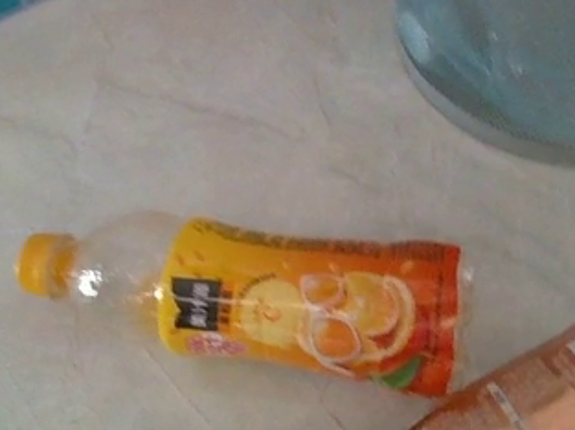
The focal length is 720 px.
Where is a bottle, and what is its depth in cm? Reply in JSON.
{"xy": [355, 309], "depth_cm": 28.5}
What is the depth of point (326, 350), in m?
0.290
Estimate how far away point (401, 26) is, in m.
0.399
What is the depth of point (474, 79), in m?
0.361
